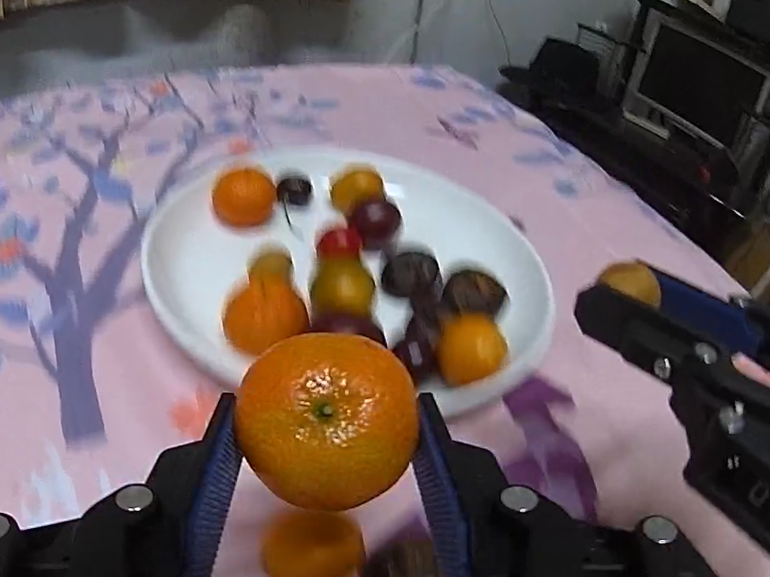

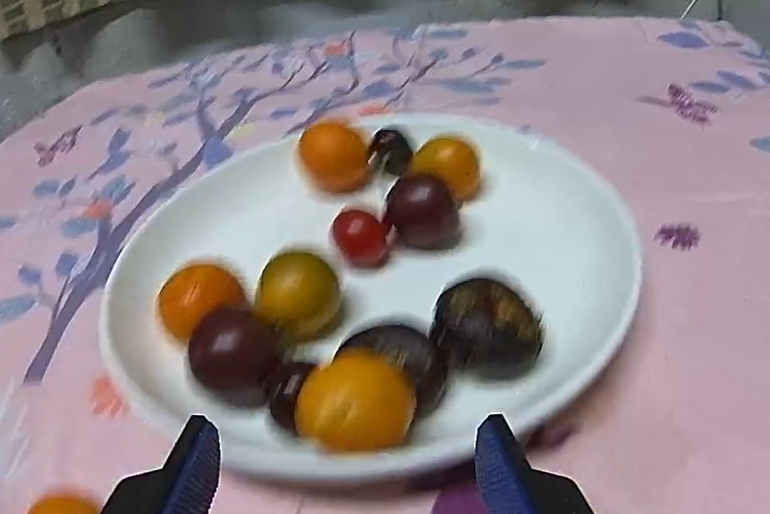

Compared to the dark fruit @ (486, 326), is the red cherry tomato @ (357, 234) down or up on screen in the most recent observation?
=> up
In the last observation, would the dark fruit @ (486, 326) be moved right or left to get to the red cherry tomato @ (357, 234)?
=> left
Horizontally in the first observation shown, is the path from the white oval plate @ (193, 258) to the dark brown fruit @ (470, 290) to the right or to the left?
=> right
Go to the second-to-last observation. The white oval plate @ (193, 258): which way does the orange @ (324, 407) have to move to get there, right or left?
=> left
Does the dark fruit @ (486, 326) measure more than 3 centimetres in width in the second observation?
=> yes
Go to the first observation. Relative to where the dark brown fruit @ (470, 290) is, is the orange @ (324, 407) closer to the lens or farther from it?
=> closer
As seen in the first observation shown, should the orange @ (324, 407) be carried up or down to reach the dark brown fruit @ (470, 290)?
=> up
